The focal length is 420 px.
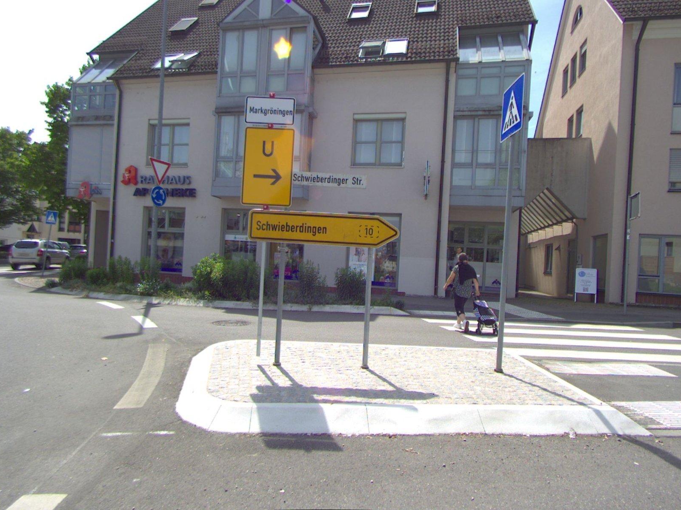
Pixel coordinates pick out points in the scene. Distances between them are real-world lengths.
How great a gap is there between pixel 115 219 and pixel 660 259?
1968 cm

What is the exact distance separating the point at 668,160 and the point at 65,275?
2026 centimetres

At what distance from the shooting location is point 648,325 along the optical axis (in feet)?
30.9

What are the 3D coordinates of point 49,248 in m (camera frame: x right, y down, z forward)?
(-16.75, -0.36, 23.50)

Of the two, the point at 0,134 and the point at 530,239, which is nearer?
the point at 530,239

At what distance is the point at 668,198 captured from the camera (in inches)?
560

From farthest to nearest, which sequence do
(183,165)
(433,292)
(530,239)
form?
(530,239)
(183,165)
(433,292)

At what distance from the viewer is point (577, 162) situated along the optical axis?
55.5 ft

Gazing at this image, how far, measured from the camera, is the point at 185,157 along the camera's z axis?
15.7 m

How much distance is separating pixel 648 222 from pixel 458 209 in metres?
6.07

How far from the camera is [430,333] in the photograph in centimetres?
770

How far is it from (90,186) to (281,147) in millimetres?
15156

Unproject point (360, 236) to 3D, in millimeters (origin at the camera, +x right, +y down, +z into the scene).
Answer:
(223, -204, 4826)

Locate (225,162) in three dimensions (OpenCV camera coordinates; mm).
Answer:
(-4096, -3148, 14819)

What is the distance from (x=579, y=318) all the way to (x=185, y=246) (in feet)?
42.4

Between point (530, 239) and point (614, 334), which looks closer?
point (614, 334)

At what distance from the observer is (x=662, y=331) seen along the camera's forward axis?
8.67 m

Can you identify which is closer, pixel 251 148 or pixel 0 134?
pixel 251 148

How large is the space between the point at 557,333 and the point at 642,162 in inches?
384

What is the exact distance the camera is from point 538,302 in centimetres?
1275

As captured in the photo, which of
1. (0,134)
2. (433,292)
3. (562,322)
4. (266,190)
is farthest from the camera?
(0,134)

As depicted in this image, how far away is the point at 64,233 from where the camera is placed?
50408 millimetres

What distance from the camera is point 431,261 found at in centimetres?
1396
